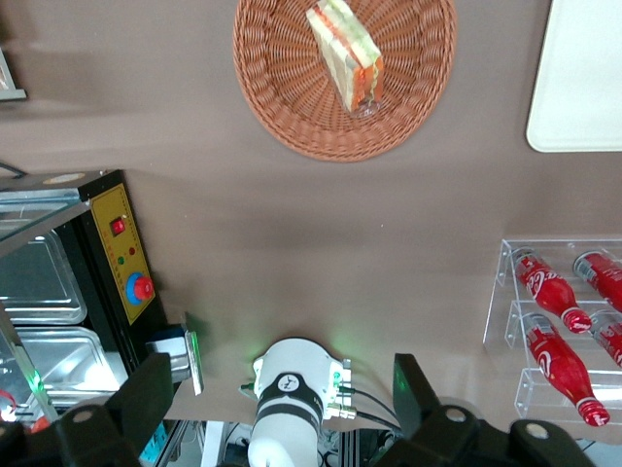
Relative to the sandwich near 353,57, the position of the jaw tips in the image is lower.
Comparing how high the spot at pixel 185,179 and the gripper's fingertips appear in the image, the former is higher.
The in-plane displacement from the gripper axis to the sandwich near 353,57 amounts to 6 centimeters to the right and 22 centimeters up.
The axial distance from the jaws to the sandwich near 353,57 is 32 centimeters.
